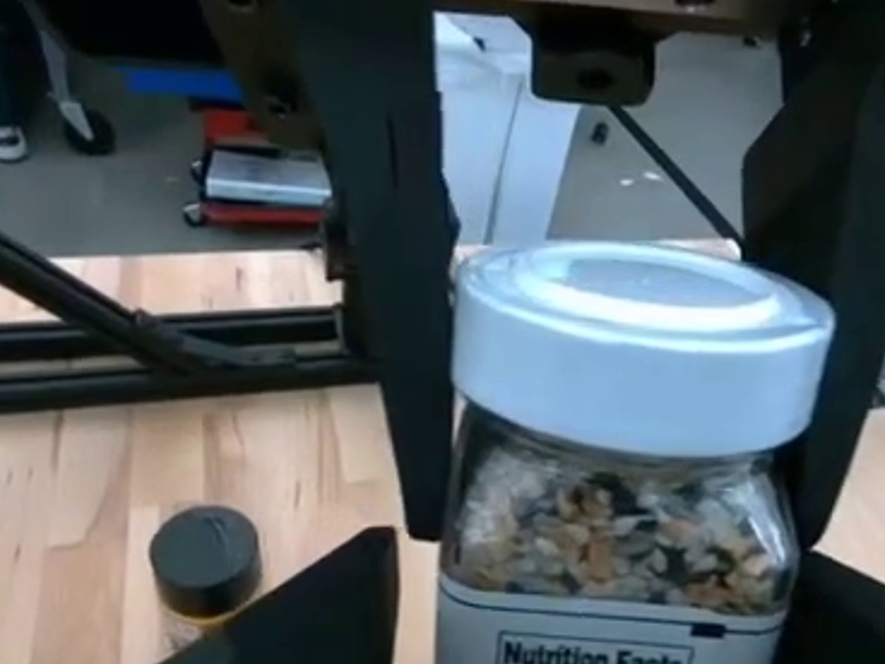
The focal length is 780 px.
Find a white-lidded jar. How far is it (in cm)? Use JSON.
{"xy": [640, 347], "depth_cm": 7.7}
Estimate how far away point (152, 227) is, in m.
2.005
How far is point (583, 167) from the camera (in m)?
2.602
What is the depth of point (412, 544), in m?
0.488
